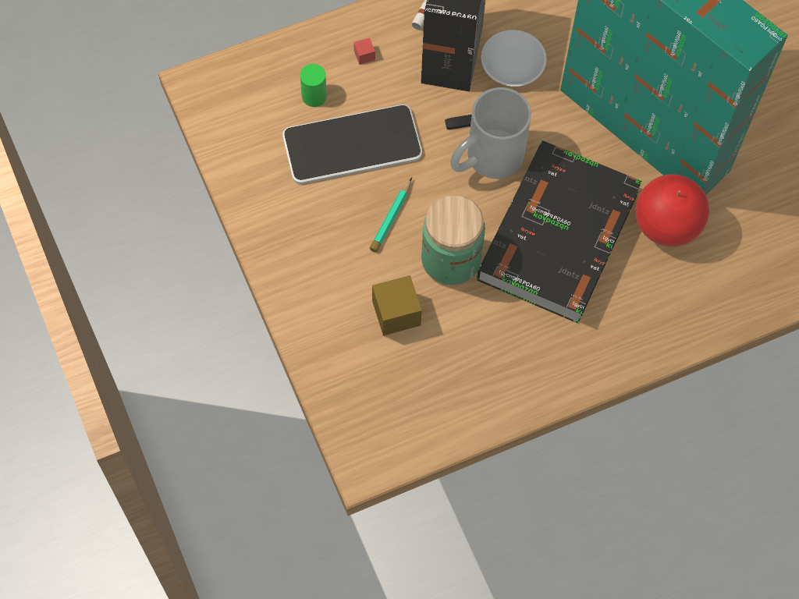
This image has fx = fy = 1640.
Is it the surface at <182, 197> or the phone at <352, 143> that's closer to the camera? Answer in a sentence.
Between the surface at <182, 197> and the phone at <352, 143>, the one closer to the camera is the phone at <352, 143>.
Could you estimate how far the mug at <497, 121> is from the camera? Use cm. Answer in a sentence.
From the lens, the mug at <497, 121> is about 195 cm away.
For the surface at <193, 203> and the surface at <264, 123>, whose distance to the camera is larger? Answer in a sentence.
Of the surface at <193, 203> and the surface at <264, 123>, the one sitting further away is the surface at <193, 203>.
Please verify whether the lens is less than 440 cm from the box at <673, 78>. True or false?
true
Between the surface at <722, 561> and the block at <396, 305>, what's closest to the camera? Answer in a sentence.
Between the surface at <722, 561> and the block at <396, 305>, the one more in the foreground is the block at <396, 305>.
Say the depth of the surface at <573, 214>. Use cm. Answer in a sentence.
The distance between the camera and the surface at <573, 214> comes out to 189 cm.
